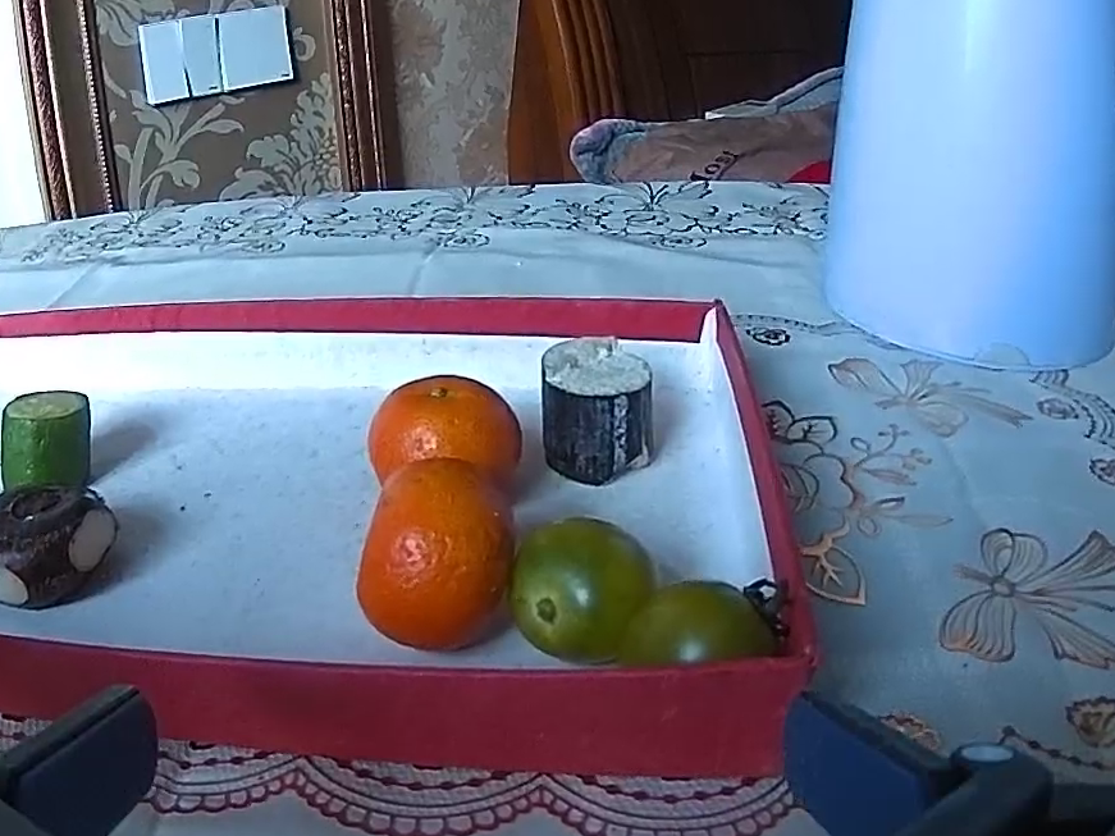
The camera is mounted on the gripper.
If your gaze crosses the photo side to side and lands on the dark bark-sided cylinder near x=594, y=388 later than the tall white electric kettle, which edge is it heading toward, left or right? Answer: left
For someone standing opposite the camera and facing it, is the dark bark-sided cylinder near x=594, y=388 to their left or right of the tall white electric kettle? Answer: right
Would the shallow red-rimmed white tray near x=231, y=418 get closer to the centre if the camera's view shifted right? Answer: no
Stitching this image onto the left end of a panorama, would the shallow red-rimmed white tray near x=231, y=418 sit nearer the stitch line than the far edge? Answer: no
